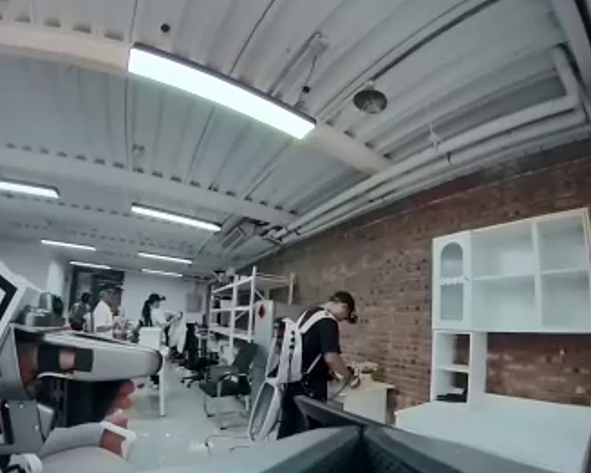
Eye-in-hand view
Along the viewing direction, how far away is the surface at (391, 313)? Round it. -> approximately 231 centimetres
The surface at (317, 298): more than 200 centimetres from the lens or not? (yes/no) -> yes
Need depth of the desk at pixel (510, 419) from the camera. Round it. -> approximately 89 centimetres
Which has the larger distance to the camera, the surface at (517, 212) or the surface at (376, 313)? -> the surface at (376, 313)
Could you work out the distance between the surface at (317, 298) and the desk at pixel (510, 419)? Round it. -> approximately 269 centimetres
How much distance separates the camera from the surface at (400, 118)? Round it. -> approximately 207 centimetres
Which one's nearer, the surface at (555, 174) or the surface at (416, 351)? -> the surface at (555, 174)
